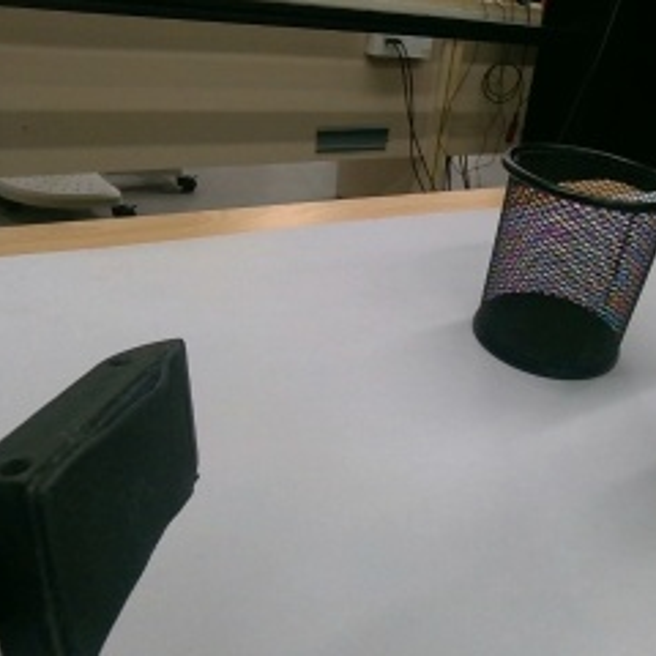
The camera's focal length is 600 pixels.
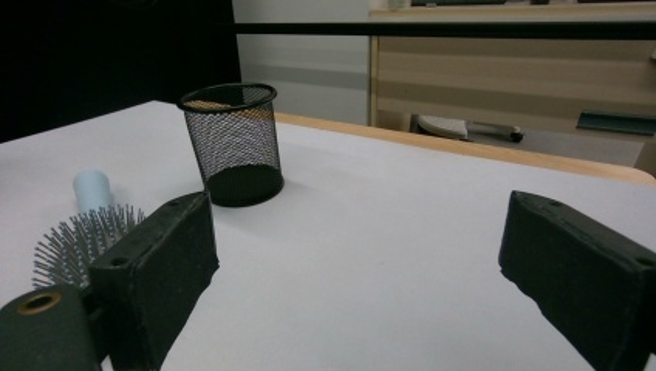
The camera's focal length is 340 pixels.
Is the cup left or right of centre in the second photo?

left

